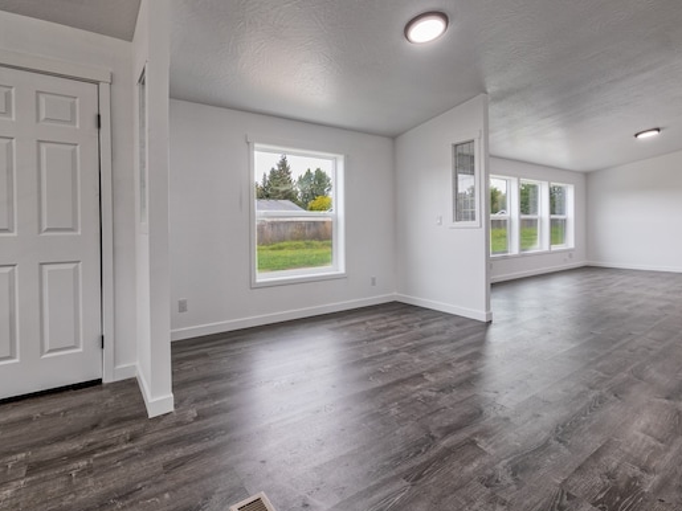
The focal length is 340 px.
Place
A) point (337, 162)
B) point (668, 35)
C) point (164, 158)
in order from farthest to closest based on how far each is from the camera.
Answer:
point (337, 162), point (668, 35), point (164, 158)

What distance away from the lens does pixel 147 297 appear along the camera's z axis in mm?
1990

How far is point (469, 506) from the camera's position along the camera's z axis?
1.38 m

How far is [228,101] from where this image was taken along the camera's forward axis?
10.5 ft

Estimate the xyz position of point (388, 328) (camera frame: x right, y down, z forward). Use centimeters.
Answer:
(49, 74, 359)

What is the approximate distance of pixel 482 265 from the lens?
3736 mm

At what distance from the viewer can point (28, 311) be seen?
215 centimetres

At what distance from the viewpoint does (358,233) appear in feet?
14.5

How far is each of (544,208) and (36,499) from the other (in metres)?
8.58

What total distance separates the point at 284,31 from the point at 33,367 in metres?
2.77

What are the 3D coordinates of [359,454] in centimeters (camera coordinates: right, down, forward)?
(8, 93, 168)

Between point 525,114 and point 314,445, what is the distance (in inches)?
174

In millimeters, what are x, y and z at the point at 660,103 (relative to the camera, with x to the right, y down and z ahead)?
(4072, -1954, 4301)

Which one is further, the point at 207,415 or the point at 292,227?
the point at 292,227

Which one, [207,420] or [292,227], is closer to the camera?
[207,420]

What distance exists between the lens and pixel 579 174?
8.22m

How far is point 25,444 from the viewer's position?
1.76 meters

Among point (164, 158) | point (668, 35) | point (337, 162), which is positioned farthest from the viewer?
point (337, 162)

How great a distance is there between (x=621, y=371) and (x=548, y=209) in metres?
5.96

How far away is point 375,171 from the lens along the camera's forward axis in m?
4.54

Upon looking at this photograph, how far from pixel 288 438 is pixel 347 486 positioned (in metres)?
0.44

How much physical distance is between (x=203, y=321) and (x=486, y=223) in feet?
10.2

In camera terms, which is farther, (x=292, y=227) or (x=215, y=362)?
(x=292, y=227)
